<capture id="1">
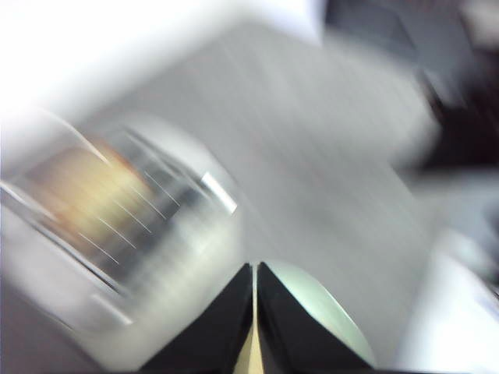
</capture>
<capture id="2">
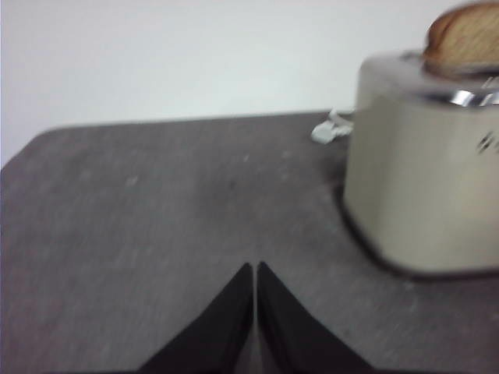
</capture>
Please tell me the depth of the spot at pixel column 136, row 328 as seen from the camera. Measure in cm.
I'd estimate 29.5 cm.

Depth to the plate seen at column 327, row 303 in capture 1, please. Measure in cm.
Somewhere near 52.7 cm.

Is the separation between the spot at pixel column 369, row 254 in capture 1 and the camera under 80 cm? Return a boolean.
true

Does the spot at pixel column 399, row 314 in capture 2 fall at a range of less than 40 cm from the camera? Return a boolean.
true

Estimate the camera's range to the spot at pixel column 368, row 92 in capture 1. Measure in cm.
Somewhere near 88.2 cm.

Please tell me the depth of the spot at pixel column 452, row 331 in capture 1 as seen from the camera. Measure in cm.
Its depth is about 51.7 cm.

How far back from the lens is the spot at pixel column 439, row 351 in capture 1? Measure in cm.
Roughly 49.8 cm.

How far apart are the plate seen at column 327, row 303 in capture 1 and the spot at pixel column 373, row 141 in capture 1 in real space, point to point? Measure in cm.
It's about 39.9 cm.

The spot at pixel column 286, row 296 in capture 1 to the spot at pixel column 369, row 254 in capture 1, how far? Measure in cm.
My estimate is 53.8 cm.

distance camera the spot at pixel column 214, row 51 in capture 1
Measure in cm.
Depth: 92.3 cm.

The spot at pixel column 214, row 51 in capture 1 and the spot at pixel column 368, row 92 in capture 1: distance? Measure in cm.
roughly 40.7 cm

